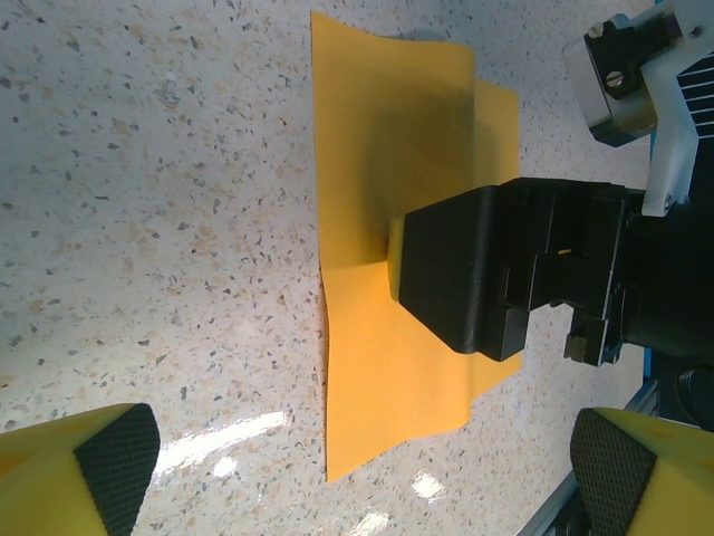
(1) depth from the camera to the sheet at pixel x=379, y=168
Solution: ~202 mm
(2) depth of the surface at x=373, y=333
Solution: ~204 mm
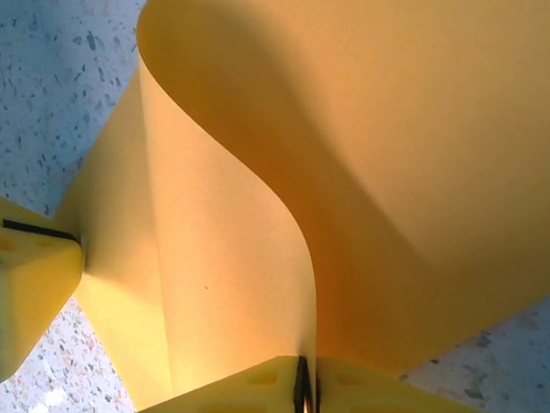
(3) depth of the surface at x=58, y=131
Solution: ~139 mm
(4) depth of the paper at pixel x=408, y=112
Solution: ~78 mm
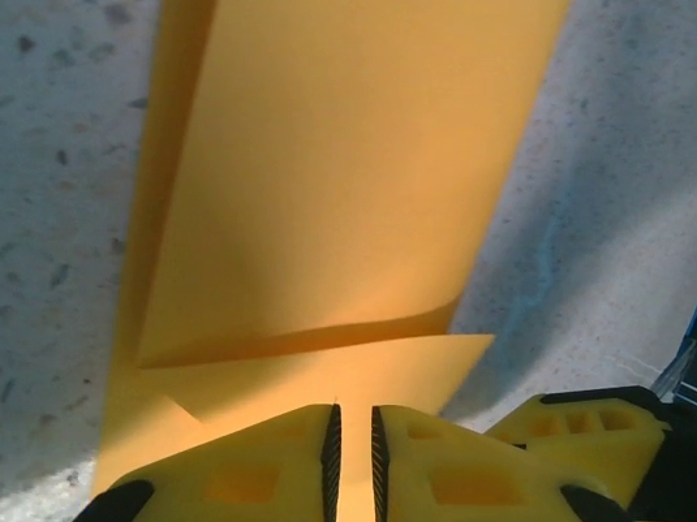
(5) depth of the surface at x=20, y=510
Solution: ~83 mm
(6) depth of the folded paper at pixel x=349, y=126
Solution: ~100 mm
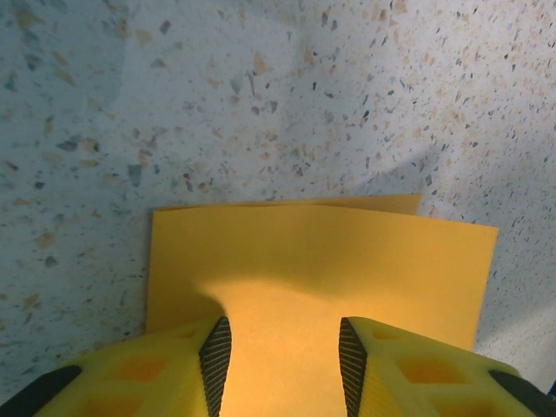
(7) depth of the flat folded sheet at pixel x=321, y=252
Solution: ~104 mm
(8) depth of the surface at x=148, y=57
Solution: ~60 mm
